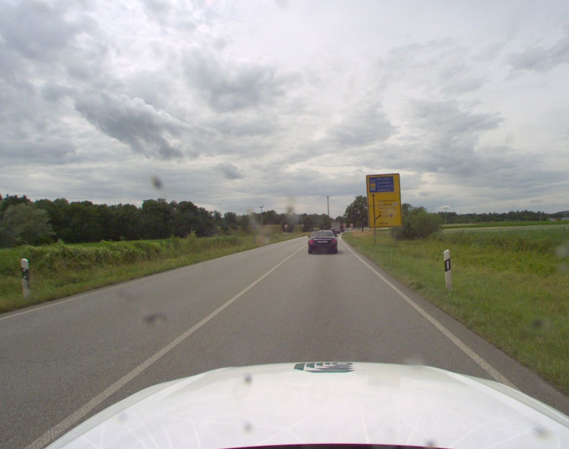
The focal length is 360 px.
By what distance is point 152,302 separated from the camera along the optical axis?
8.19 m

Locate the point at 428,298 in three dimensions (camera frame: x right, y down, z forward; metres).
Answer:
(3.07, 1.53, 7.31)

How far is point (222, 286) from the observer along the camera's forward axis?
402 inches

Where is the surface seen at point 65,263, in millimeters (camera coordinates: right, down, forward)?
(-9082, 1615, 16053)

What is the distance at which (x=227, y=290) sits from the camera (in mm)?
9452

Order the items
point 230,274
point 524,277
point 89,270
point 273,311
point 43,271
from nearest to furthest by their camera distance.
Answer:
point 273,311, point 524,277, point 230,274, point 43,271, point 89,270

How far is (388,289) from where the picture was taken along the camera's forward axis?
8804 millimetres

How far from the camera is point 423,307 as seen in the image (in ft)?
22.0

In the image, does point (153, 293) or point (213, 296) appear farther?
point (153, 293)

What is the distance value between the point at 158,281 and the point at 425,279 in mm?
8164

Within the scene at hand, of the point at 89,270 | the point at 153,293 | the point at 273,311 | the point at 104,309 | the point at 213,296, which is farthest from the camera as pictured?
the point at 89,270

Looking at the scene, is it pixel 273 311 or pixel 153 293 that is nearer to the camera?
pixel 273 311

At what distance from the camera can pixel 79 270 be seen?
1648 centimetres

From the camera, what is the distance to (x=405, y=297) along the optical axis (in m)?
7.61

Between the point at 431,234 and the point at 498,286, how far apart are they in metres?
27.3

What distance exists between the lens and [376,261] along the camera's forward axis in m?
15.6

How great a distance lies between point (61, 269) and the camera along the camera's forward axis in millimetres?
13505

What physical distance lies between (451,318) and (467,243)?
2006 cm

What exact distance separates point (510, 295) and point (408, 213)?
3603cm

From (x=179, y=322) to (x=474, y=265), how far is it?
12814 millimetres

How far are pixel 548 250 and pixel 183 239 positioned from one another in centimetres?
2659

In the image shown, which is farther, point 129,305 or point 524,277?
point 524,277

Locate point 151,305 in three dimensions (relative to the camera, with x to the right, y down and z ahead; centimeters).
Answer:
(-277, 169, 789)
